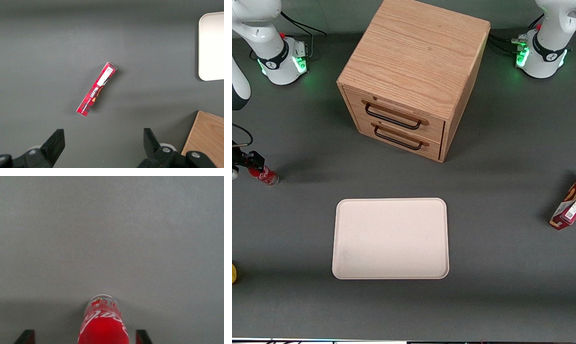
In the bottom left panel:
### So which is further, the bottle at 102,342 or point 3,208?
point 3,208

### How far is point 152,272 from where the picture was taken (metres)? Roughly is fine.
approx. 0.31 metres

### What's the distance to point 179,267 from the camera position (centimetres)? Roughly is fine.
approx. 31 centimetres

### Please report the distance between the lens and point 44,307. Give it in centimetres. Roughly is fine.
approx. 30 centimetres

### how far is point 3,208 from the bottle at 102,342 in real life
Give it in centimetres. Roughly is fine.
approx. 25 centimetres

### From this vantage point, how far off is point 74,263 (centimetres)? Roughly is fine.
approx. 30 centimetres

